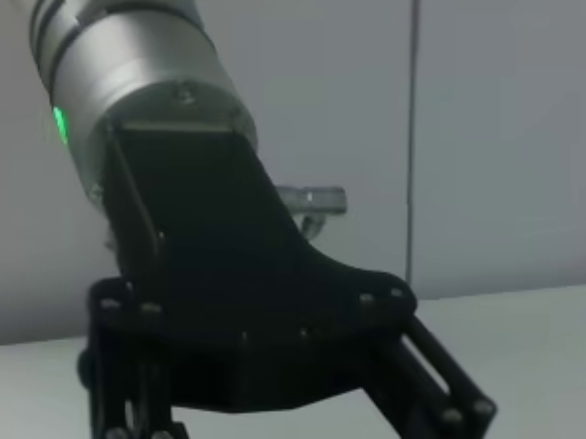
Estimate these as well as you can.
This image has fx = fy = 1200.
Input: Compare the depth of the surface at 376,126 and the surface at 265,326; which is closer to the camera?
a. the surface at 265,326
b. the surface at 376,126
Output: a. the surface at 265,326
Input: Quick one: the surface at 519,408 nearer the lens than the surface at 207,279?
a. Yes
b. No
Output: b. No
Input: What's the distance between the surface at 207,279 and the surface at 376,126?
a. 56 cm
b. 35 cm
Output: a. 56 cm
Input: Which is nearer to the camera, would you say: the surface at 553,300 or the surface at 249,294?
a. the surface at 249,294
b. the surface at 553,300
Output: a. the surface at 249,294
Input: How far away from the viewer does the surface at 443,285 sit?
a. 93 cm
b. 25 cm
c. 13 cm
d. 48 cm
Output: a. 93 cm
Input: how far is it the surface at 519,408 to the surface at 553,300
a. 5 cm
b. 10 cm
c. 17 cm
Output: c. 17 cm
